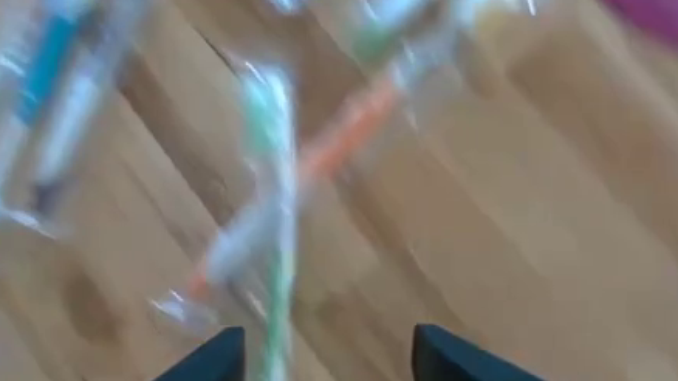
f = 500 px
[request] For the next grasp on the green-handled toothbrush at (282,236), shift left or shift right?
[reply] Left
